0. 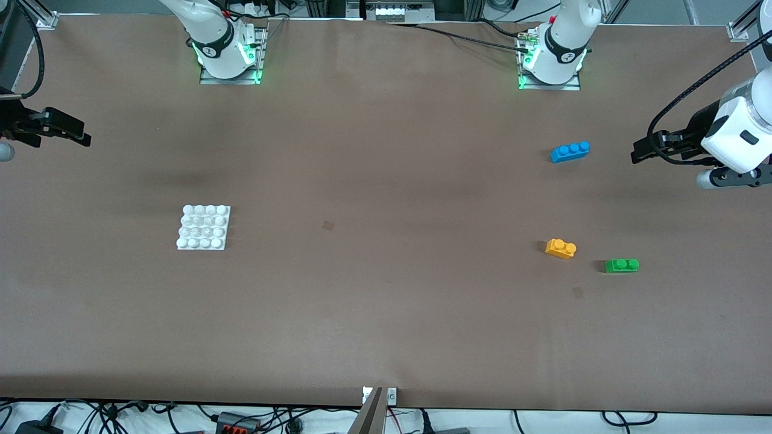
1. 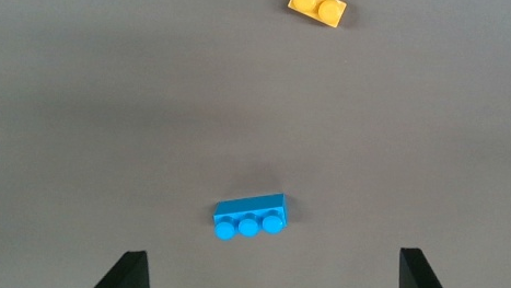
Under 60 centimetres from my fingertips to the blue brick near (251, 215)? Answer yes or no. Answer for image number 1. yes
